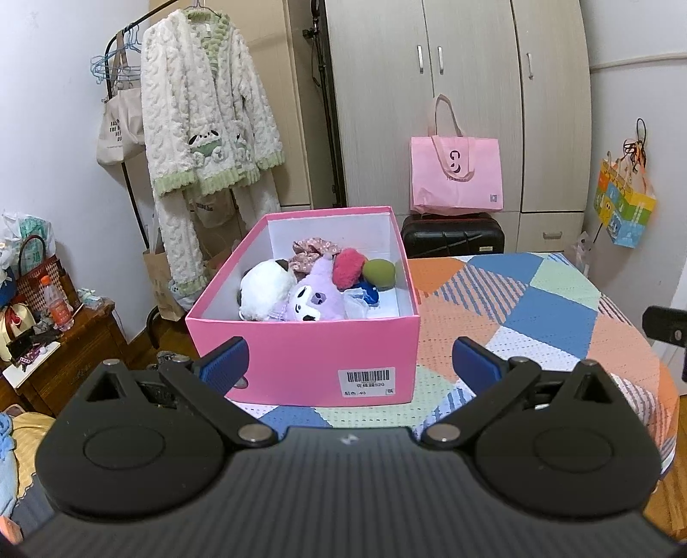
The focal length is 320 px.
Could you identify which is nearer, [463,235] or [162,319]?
[463,235]

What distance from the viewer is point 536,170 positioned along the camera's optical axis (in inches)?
42.08

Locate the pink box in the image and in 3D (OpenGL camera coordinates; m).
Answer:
[309,356], at (-0.032, -0.078, -0.263)

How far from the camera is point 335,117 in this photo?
1.103 m

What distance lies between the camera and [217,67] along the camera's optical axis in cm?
86.9

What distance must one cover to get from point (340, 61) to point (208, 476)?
1.203 metres

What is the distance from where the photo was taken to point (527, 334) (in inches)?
13.95

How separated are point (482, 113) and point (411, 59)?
0.323 meters

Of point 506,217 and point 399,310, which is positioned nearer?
point 399,310

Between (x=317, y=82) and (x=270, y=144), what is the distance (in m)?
0.428

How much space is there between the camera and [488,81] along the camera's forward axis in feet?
3.091

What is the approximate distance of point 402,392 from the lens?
0.283 meters

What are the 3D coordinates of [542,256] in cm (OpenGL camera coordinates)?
(37.4, 1.8, -53.4)

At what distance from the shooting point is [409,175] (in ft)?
3.746

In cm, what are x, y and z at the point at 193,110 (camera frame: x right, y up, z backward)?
(-46.1, 46.5, -80.4)

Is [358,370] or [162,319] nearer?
[358,370]

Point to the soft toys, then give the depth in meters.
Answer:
(301, 288), 0.339 meters

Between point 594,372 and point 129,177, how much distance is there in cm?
160.7

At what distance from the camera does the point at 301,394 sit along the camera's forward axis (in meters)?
0.289
